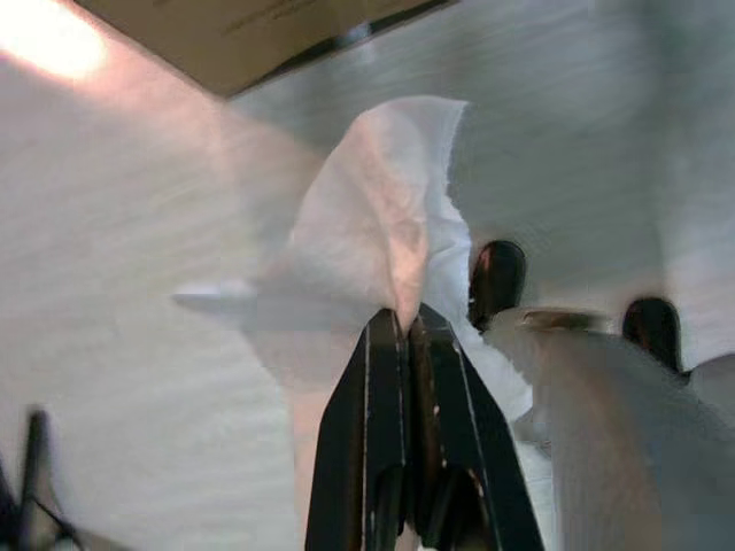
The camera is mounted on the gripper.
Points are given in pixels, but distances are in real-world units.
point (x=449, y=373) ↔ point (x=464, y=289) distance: 39 millimetres
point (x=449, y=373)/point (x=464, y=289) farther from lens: point (x=464, y=289)
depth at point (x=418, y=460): 71 millimetres
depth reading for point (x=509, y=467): 65 millimetres
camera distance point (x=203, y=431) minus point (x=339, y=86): 91 millimetres
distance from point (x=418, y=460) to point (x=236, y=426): 661 millimetres
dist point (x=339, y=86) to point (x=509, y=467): 594 millimetres
